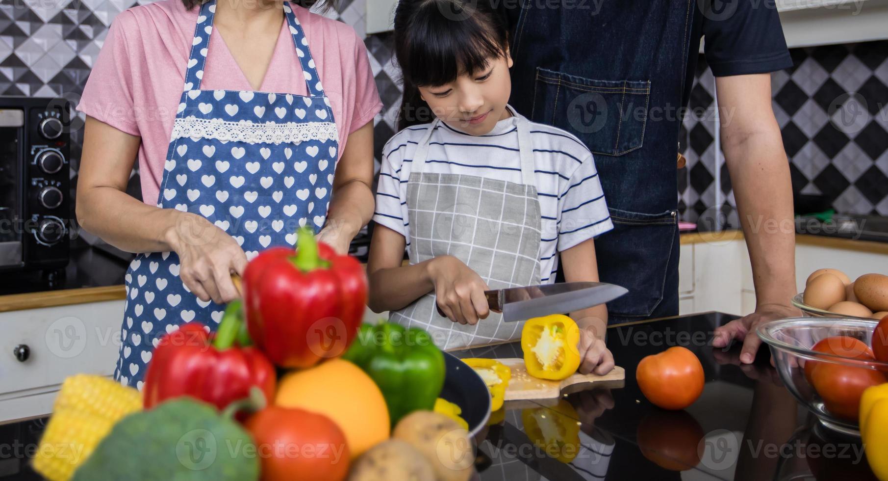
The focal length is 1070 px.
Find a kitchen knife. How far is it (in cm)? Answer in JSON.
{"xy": [549, 298], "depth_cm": 131.5}
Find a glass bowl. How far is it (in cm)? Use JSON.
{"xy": [820, 312], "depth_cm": 126.6}
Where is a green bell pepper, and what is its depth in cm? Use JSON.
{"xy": [399, 365], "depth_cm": 91.6}
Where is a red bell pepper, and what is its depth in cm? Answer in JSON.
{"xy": [304, 302], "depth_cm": 80.8}
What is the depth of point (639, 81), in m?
1.74
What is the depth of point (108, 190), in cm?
139.3
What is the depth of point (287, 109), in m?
1.52
